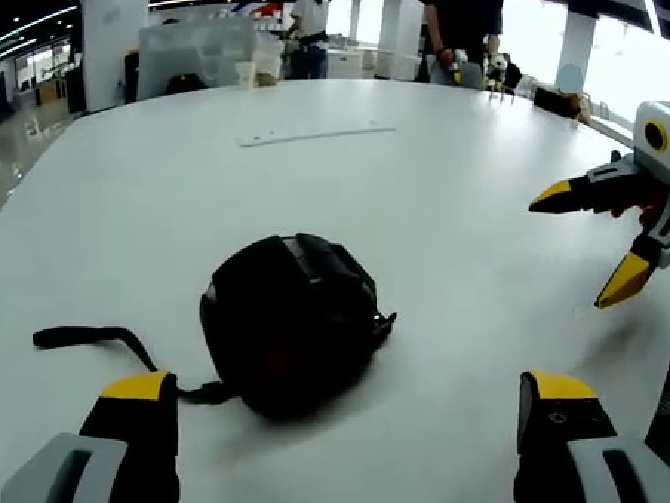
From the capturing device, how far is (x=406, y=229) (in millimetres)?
307

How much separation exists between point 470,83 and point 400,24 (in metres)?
4.865

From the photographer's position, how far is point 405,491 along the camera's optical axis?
12.6 cm

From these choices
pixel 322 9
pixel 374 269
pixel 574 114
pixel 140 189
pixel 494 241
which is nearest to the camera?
pixel 374 269

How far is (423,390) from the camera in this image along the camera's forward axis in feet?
0.573

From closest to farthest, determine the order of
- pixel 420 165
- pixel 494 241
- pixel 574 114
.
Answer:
pixel 494 241
pixel 420 165
pixel 574 114

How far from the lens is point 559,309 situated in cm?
22.4

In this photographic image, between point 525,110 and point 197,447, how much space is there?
5.175 ft

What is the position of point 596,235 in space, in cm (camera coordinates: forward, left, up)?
(32.9, -36.8, 1.7)

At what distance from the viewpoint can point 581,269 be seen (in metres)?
0.268

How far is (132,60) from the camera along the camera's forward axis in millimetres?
3219

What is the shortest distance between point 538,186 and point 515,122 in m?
0.581

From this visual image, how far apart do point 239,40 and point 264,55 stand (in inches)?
6.96

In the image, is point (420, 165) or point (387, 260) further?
point (420, 165)

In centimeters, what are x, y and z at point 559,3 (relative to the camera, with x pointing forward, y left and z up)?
(302.9, -381.3, 425.8)

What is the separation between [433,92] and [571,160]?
0.630 m

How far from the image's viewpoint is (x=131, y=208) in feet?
1.010

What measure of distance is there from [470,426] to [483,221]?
0.795 ft

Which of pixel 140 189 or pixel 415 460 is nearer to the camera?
pixel 415 460

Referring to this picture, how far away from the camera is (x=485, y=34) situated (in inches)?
45.03

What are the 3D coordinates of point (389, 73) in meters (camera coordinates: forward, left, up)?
(5.189, -0.983, 3.363)

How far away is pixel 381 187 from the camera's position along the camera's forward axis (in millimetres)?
373

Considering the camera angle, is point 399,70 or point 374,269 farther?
point 399,70
